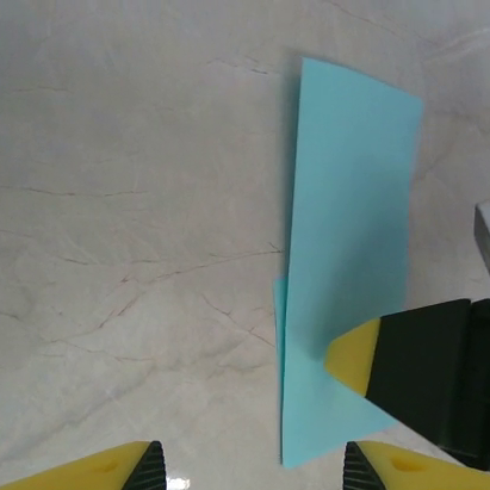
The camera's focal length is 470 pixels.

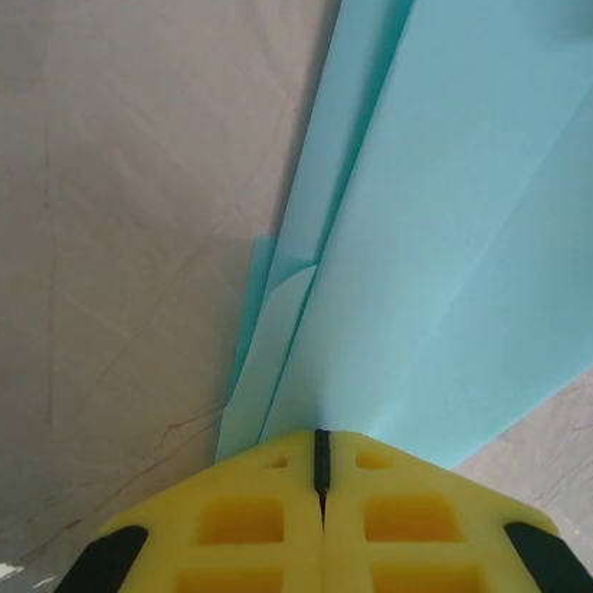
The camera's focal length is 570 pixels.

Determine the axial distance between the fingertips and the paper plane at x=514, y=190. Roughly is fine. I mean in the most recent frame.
0.02 m
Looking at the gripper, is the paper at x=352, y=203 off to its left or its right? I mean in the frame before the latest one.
right
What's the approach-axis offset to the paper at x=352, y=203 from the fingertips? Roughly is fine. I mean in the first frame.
0.17 m
